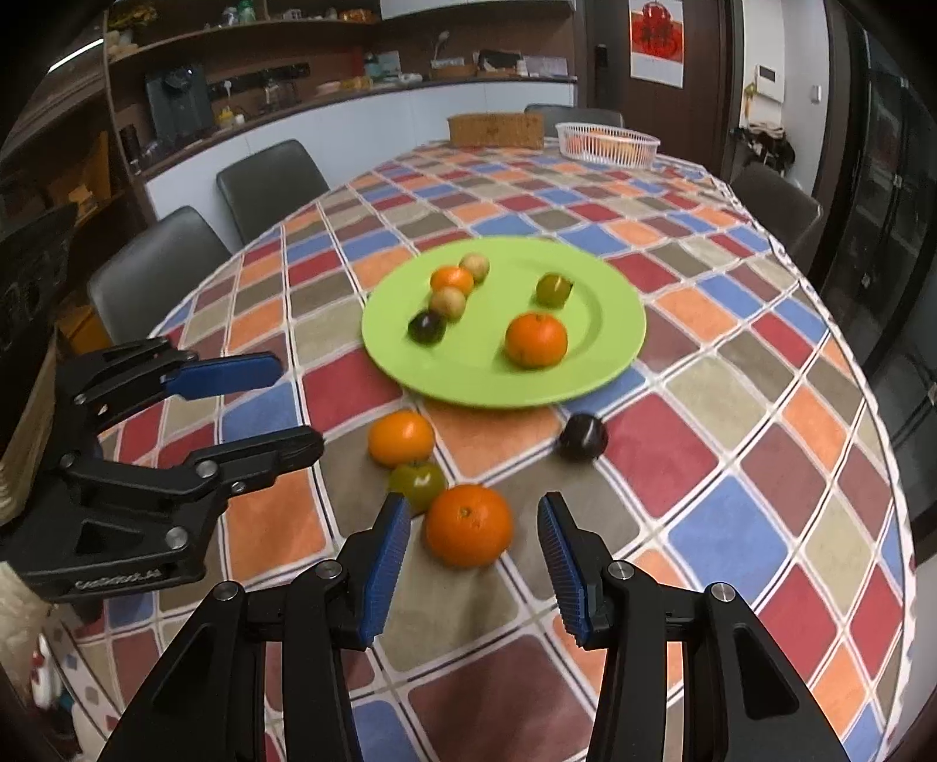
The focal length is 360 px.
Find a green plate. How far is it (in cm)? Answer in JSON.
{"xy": [467, 368], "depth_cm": 23.4}
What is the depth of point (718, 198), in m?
0.537
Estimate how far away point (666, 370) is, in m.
0.237
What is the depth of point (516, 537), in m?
0.172
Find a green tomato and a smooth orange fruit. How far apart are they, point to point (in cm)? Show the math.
Green tomato: at (421, 482), depth ≈ 17.1 cm
Smooth orange fruit: at (469, 522), depth ≈ 14.6 cm
Offset across the image ≈ 2.6 cm
Depth offset = 17.1 - 14.6 = 2.5 cm
Straight-line distance = sqrt(offset across the image^2 + depth offset^2) = sqrt(2.6^2 + 2.5^2) = 3.6 cm
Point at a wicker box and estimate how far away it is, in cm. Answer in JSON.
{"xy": [469, 131], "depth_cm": 76.5}
